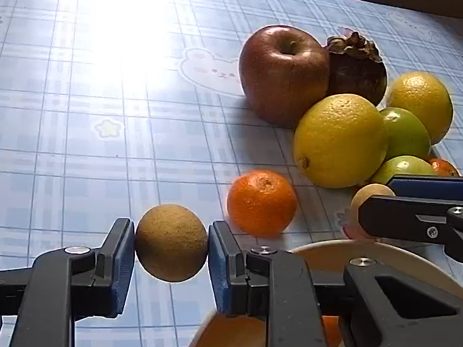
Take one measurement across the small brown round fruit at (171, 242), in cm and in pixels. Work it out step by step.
Physical size ≈ 2.6 cm
Endpoints: (171, 203), (171, 282)
Size in pixels = 282 - 203 = 79 px
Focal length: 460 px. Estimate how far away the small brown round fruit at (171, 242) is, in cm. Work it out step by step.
Depth = focal length · physical size / size in pixels = 460 · 2.6 / 79 = 15.1 cm
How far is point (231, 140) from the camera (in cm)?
29.0
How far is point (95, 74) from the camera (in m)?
0.31
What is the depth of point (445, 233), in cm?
14.9
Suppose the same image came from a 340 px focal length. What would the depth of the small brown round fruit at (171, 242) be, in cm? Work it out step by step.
Depth = focal length · physical size / size in pixels = 340 · 2.6 / 79 = 11.2 cm
